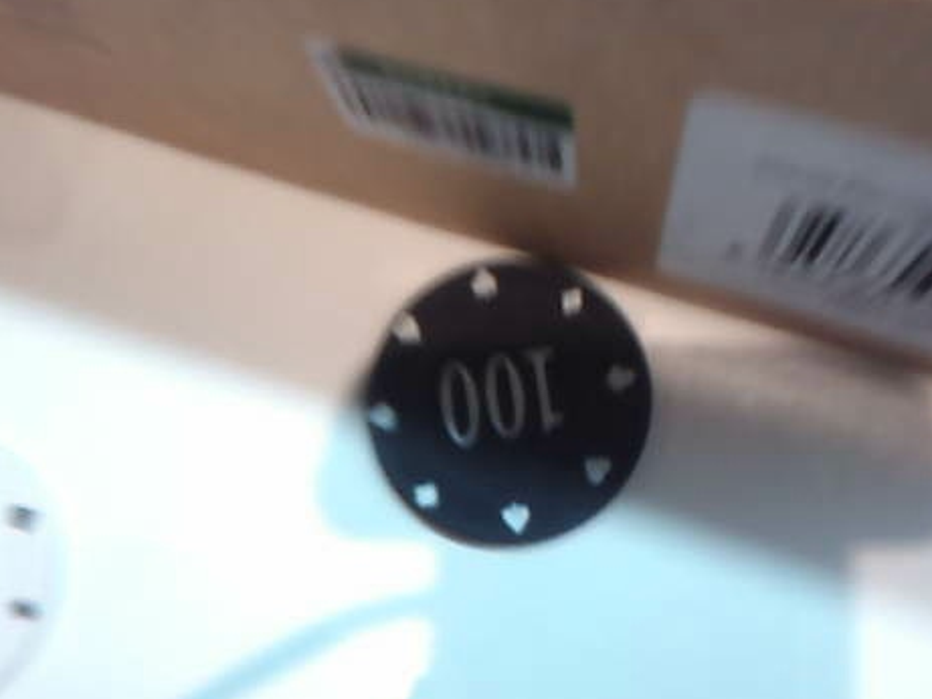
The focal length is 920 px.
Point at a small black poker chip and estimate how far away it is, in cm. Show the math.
Location: (510, 382)
Endpoints: (391, 482), (627, 325)
Apparent span = √((627 - 391)² + (482 - 325)²) = 283 px
Real span ≈ 3.8 cm
Depth = focal length · real span / apparent span = 920 · 3.8 / 283 = 12.4 cm
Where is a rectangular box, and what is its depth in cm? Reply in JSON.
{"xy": [528, 39], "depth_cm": 7.7}
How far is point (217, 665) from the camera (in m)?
0.121
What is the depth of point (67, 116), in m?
0.140
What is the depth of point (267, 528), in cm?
12.4
